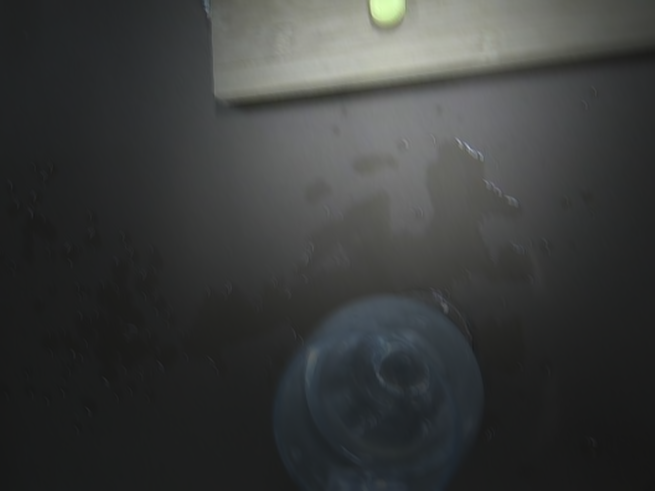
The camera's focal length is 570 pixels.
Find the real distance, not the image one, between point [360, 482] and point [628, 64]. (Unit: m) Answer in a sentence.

I get 0.316 m.

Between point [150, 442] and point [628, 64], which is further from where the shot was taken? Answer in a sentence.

Point [150, 442] is farther.

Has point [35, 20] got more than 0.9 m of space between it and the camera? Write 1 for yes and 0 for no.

0

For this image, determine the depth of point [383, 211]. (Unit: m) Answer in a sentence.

It's roughly 0.385 m from the lens.

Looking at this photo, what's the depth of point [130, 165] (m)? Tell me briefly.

About 0.433 m.

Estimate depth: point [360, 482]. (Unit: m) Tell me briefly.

Around 0.151 m.

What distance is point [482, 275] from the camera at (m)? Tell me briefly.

0.368 m or so.

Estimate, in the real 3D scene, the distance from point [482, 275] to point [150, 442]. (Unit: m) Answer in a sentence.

It comes to 0.267 m.

